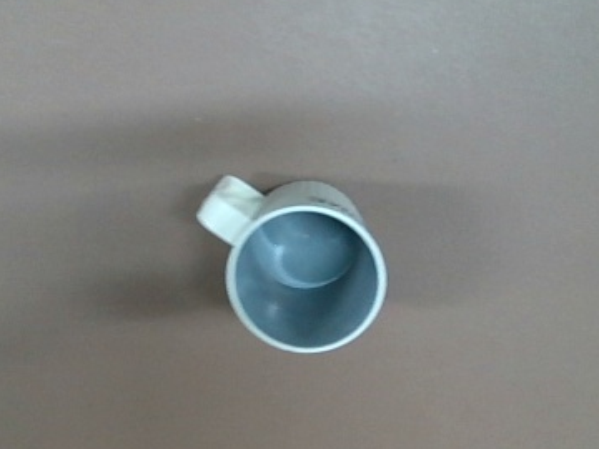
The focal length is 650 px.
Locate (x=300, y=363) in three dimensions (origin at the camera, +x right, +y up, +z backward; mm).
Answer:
(0, -99, -452)

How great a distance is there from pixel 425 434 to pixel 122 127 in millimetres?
302

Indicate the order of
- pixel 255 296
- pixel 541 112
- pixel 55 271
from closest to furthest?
pixel 255 296 → pixel 541 112 → pixel 55 271

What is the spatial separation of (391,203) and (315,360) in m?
0.122

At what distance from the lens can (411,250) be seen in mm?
430

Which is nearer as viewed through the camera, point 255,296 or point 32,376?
point 255,296

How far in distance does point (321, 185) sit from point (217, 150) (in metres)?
0.071

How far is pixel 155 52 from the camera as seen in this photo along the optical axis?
1.318ft

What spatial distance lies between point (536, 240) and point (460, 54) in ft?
0.424

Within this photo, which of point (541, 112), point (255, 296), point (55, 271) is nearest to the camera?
point (255, 296)

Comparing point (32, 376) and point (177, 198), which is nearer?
point (177, 198)

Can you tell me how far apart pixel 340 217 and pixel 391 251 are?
0.111m

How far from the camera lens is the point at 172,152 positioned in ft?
1.368

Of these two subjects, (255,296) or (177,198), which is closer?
(255,296)

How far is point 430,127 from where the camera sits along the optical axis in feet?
1.347

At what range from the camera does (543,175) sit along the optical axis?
0.416 metres

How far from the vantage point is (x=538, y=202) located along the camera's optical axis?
16.55 inches

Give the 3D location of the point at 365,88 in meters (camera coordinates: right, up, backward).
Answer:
(0.040, 0.083, -0.405)

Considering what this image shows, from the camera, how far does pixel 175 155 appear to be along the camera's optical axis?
41.7 centimetres

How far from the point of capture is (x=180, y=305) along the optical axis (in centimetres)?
44.3

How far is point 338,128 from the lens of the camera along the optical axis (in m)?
0.412

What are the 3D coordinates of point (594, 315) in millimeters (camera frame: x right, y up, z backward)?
(197, -61, -438)

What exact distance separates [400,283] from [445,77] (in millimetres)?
134
